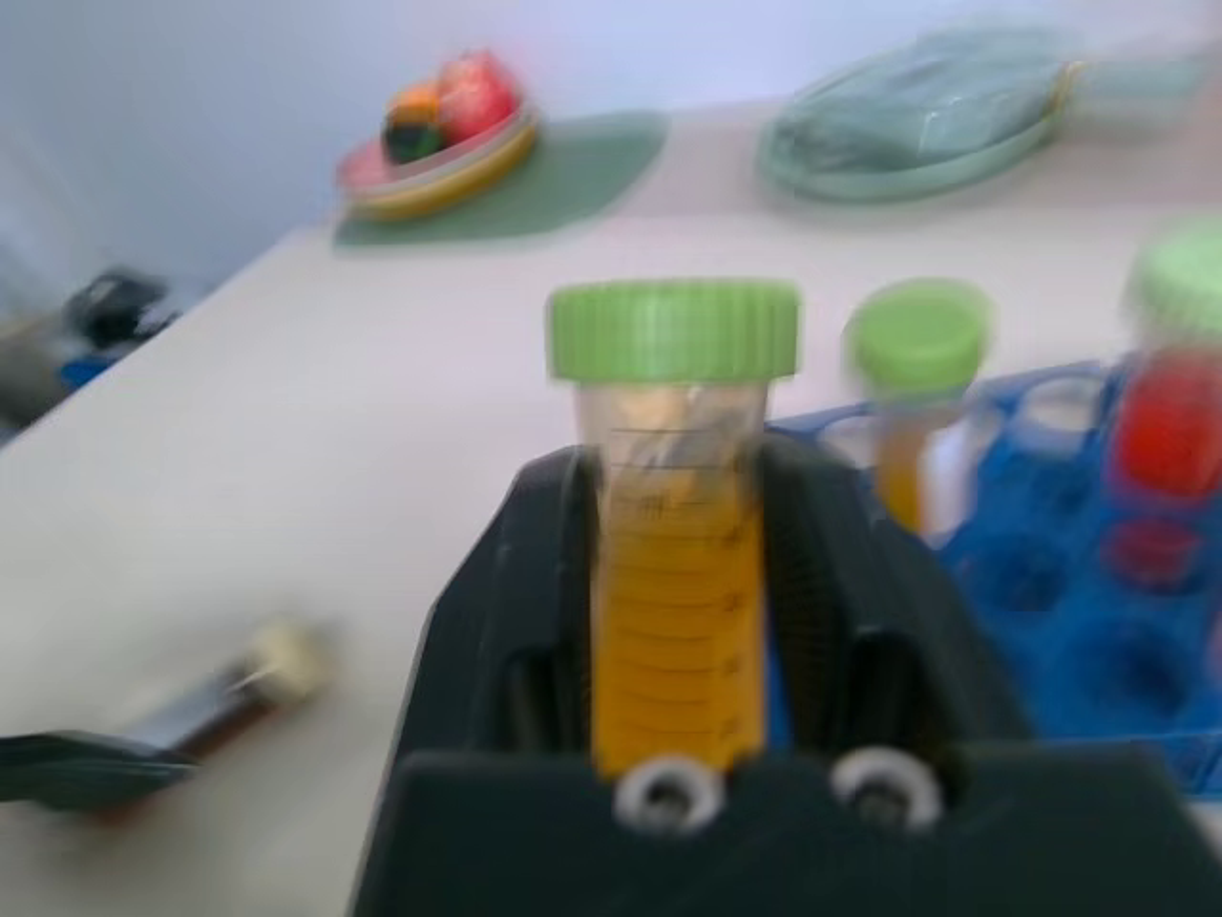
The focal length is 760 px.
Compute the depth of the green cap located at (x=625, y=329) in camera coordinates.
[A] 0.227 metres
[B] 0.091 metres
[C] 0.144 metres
[B] 0.091 metres

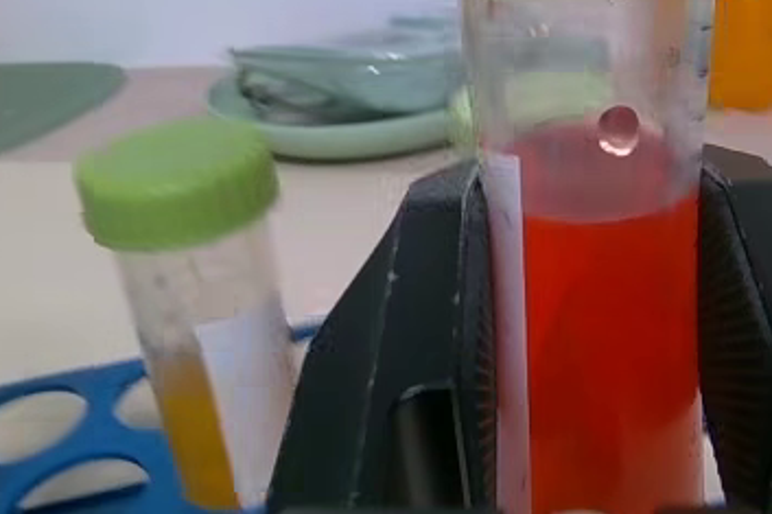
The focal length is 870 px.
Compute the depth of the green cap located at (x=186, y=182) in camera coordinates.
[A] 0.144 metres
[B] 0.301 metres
[A] 0.144 metres

